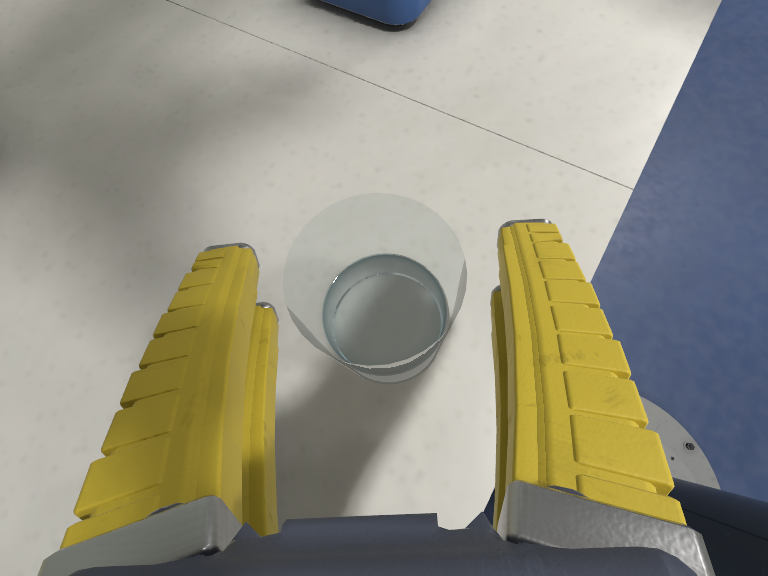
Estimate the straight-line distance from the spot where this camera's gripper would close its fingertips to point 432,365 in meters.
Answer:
0.079

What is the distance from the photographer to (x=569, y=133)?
0.247 m

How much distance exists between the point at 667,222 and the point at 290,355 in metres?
1.431

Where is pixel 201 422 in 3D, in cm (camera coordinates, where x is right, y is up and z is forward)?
(-3.8, -2.8, 7.2)

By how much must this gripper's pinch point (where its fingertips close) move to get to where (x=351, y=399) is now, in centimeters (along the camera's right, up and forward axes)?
(-1.6, -6.7, 5.1)

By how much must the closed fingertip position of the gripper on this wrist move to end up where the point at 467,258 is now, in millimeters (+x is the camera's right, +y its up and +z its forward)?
(55, 16, 75)

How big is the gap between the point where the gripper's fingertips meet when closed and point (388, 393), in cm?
8.1

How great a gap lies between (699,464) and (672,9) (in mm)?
1098

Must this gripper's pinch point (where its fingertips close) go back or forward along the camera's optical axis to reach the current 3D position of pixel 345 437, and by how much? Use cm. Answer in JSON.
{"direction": "forward", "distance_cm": 4.5}

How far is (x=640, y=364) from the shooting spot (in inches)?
40.83

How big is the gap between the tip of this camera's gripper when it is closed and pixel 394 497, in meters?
0.117

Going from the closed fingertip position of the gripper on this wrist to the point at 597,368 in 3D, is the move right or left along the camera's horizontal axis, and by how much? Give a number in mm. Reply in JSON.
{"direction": "right", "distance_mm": 47}

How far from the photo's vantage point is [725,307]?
3.523 ft

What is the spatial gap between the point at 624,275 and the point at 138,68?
1.303 meters

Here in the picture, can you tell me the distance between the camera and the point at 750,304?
1071 millimetres

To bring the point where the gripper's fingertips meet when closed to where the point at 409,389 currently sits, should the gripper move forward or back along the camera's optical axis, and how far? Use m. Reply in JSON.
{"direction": "forward", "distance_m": 0.051}

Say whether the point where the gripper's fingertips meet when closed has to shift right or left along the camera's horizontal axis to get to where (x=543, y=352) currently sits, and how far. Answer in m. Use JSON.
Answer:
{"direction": "right", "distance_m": 0.038}

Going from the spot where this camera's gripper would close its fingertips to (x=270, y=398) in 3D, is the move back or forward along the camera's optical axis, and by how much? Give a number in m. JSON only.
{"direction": "back", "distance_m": 0.027}

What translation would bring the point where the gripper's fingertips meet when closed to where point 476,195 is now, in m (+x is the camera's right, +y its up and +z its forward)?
(0.065, 0.060, 0.089)

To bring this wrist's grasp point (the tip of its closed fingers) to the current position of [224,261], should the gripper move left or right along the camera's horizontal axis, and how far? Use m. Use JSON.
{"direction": "left", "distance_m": 0.056}
